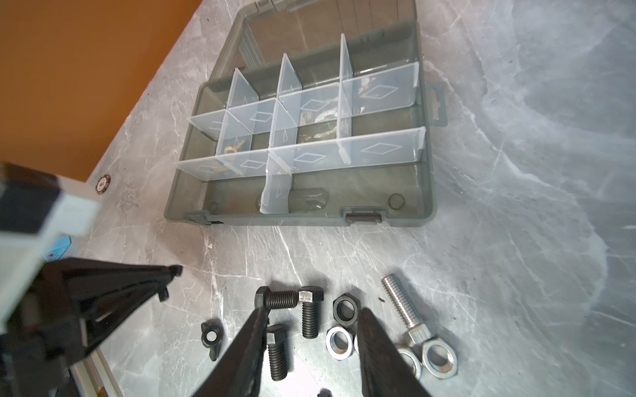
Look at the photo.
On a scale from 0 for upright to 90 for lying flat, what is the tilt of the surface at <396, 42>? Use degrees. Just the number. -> 6
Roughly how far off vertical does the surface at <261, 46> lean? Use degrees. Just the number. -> 89
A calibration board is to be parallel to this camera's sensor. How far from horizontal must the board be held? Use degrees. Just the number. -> 27
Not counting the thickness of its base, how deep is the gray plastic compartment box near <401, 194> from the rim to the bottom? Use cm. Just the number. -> 4.6
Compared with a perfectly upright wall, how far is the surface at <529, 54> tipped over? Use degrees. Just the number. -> 90
